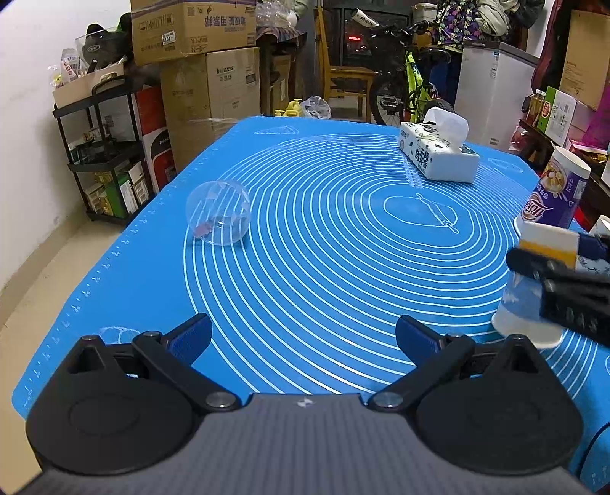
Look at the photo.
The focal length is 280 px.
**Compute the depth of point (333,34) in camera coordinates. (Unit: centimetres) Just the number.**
224.4

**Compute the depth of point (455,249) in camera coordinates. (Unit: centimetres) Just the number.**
27.2

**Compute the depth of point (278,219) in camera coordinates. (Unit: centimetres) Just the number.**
30.4

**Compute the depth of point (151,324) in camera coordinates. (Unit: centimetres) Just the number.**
20.0

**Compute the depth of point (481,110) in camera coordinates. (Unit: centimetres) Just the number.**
122.1

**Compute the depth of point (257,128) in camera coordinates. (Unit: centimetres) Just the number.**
53.8

